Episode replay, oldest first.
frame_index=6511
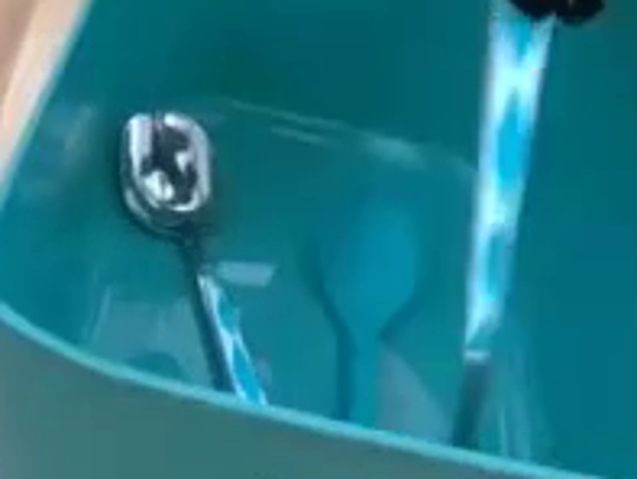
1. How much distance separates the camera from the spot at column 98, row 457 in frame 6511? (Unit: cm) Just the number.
18.0
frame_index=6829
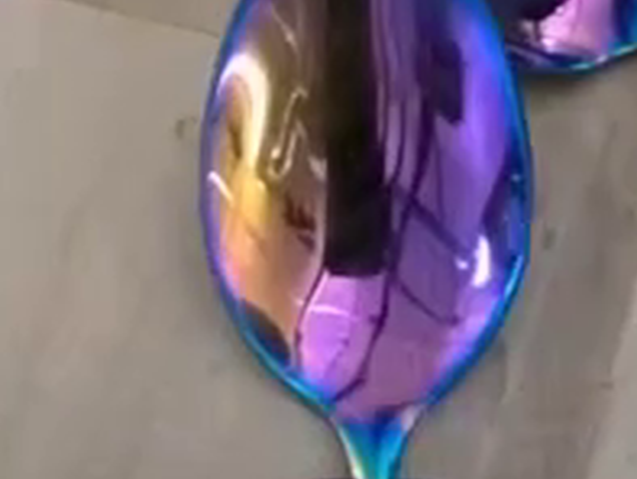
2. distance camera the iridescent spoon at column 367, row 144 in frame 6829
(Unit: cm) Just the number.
11.5
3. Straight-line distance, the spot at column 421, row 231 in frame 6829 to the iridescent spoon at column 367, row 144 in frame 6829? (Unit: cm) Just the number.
1.1
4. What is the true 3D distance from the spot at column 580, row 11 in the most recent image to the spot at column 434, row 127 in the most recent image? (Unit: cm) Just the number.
2.5
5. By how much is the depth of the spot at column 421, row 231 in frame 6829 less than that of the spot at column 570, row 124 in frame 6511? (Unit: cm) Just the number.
27.6
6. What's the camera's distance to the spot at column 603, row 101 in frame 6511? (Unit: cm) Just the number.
37.5
